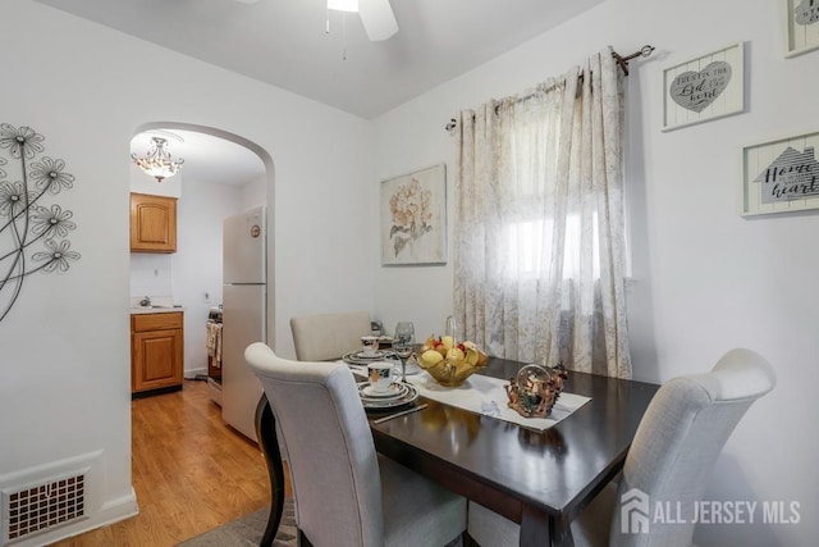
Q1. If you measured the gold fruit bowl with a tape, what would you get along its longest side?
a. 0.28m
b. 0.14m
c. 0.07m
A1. a.

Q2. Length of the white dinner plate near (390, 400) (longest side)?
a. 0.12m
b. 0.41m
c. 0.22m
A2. c.

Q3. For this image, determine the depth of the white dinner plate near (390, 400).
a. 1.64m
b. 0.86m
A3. a.

